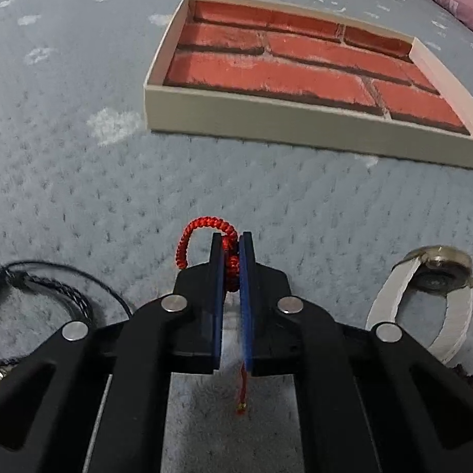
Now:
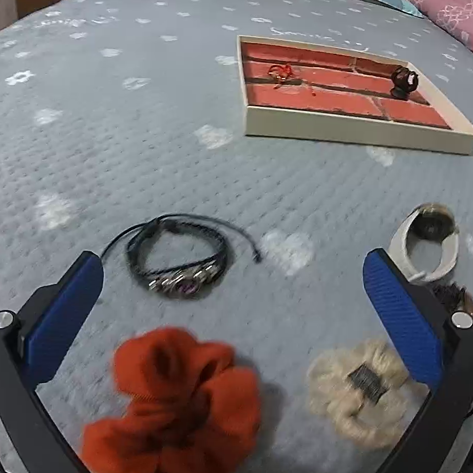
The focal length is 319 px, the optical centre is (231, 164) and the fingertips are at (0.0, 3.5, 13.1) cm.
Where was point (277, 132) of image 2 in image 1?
[204, 127]
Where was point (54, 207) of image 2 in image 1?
out of view
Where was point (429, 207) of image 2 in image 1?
[436, 253]
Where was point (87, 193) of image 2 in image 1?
out of view
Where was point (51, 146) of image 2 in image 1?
out of view
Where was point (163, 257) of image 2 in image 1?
[9, 328]
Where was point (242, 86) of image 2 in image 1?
[164, 56]
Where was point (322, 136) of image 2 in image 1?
[276, 137]
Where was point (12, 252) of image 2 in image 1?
out of view
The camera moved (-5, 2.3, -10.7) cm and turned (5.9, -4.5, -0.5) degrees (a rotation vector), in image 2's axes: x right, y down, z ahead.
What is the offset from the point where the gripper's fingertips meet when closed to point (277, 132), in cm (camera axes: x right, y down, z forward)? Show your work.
In image 1: (204, 127)
Lens distortion: small
Corrected for the turn = (204, 127) rotated by (-5.9, 4.5, 0.5) degrees = (229, 160)
Disparity in x = 229 - 277 = -48 px
Pixels from centre = 229 - 231 = -2 px
Depth = (focal length * move right - pixels from centre * move ahead) / disparity = (319 * (-5) - (-2) * (-10.7)) / (-48) = (-1595 - 21.4) / (-48) = -1616.4 / (-48) = 33.7 cm
Right of the camera = (x - centre x) * depth / focal length = (277 - 231) * 33.7 / 319 = 4.9 cm
Down from the camera = (y - centre y) * depth / focal length = (132 - 164) * 33.7 / 319 = -3.4 cm
From the fingertips = (right, down, depth) - fingertips = (4.9, -3.4, 33.7) - (0.0, 3.5, 13.1) = (4.9, -6.9, 20.6) cm
If I closed now, would that point be between the fingertips? no
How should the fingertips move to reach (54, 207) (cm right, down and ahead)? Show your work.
In image 1: out of view, so can't triangulate
Depth by eye ~ 23.1 cm
Right of the camera ~ -14.5 cm
Down from the camera ~ 3.5 cm
From the fingertips = (right, down, depth) - fingertips = (-14.5, 3.5, 23.1) - (0.0, 3.5, 13.1) = (-14.5, 0.0, 10.0) cm
If I closed now, would that point be between the fingertips? no
